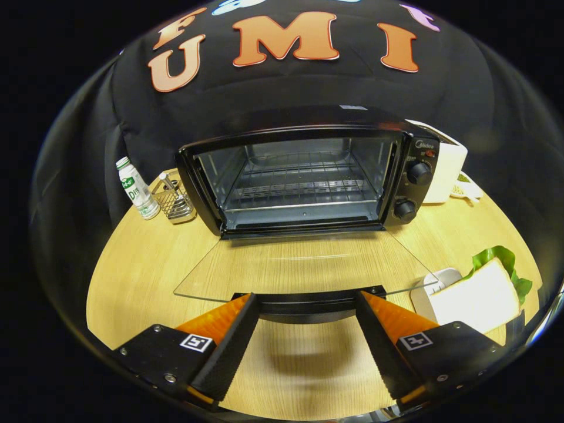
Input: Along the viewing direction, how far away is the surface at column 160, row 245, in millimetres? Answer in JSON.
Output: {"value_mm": 360}
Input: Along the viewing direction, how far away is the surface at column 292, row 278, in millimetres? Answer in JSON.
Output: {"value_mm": 261}
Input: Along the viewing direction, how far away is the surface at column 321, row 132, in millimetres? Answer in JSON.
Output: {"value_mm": 184}
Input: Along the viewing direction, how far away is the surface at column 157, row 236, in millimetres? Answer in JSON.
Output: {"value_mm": 385}
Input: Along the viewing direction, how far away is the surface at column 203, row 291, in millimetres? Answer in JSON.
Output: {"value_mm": 262}
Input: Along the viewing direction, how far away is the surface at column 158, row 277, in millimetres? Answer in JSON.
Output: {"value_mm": 295}
